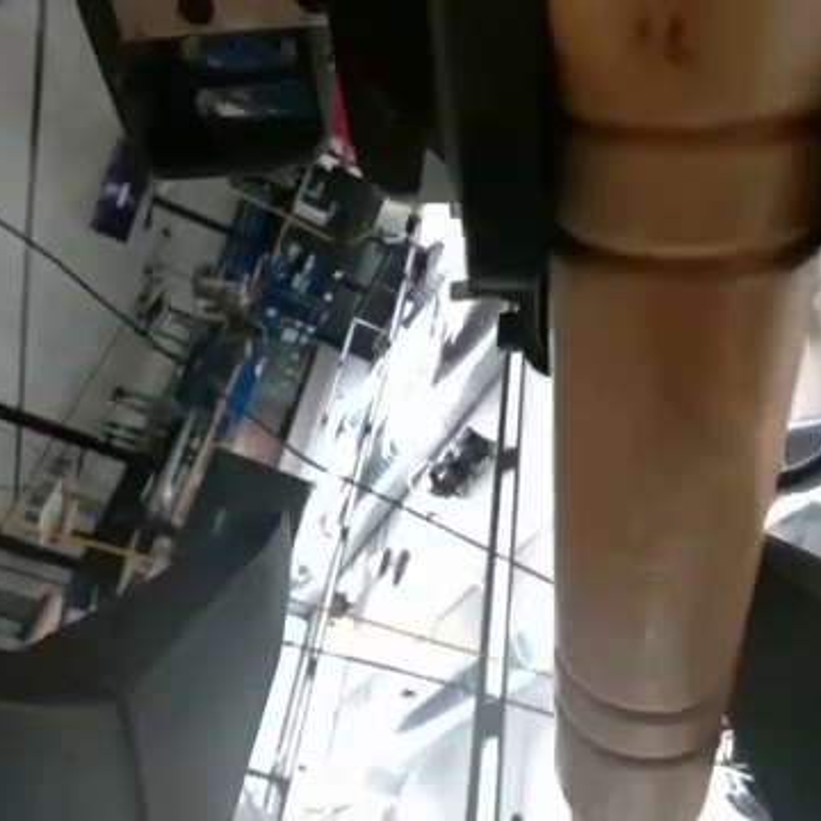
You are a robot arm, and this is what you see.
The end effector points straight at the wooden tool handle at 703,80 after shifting 0.2 inches to the right and 2.3 inches up.
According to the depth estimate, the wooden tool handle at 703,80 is 1.5 inches from the camera.
